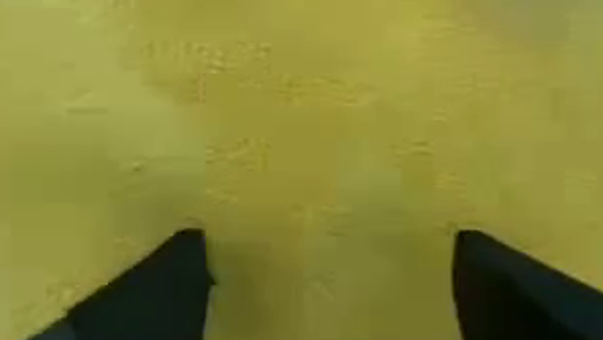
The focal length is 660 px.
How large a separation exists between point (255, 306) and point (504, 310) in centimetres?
4.5

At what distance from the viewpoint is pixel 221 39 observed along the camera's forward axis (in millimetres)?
121

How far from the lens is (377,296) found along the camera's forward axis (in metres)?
0.12

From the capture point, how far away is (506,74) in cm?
12.9

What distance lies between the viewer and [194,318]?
93mm

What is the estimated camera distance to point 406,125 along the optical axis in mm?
125

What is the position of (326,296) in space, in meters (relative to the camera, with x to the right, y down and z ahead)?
(0.004, 0.022, 0.118)

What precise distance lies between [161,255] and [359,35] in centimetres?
5.9

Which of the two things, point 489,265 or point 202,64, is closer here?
point 489,265

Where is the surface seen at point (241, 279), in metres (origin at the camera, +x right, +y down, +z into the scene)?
(-0.011, 0.019, 0.116)

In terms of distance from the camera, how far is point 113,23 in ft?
0.38

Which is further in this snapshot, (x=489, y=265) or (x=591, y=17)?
(x=591, y=17)

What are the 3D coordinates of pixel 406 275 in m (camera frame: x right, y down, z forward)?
(0.019, 0.019, 0.122)

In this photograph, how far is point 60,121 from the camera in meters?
0.11

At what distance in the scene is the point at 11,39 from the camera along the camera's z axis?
0.11 m

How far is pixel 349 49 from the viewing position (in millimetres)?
125

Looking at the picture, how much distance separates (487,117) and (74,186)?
0.254ft

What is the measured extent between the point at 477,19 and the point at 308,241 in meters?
0.06

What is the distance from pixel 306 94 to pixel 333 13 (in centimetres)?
1.7

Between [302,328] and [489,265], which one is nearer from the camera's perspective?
[489,265]

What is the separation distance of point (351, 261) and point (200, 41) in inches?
1.92
